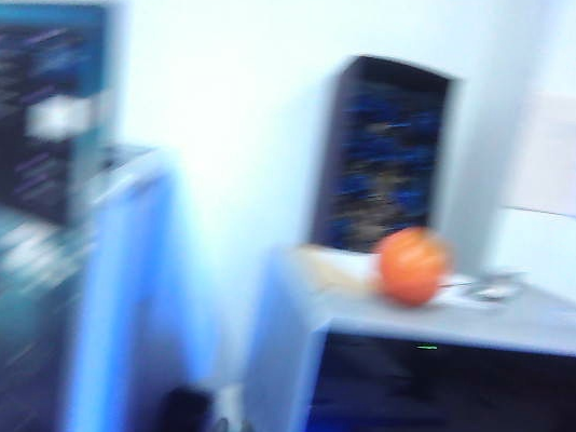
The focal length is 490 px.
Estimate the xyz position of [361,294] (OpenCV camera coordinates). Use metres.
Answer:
(0.077, 0.082, 0.510)

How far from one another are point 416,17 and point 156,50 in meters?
0.508

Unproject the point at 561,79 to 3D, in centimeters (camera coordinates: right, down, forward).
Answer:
(48.0, -23.9, 87.7)

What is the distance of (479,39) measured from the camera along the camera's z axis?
1.024 metres

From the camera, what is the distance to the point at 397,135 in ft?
3.122

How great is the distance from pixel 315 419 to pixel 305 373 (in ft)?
0.143

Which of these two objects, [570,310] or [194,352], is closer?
[570,310]

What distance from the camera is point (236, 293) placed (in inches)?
39.56

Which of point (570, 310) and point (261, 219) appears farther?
point (261, 219)

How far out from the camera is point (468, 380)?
445mm

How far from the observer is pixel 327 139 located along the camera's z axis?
3.004 feet

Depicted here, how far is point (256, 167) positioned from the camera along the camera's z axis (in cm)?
97.1

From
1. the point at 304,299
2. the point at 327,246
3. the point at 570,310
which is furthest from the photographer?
the point at 327,246

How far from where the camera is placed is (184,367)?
39.63 inches

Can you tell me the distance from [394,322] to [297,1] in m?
0.704

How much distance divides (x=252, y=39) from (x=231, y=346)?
613 mm

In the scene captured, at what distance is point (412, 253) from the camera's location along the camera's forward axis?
0.470 meters

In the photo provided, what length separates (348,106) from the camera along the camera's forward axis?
3.030 ft

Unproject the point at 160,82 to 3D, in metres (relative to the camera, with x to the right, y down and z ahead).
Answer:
(-0.235, -0.245, 0.907)

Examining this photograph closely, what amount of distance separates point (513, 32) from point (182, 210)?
712mm

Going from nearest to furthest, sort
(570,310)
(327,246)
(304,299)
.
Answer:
(304,299) < (570,310) < (327,246)

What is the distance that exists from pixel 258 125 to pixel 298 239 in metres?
0.243
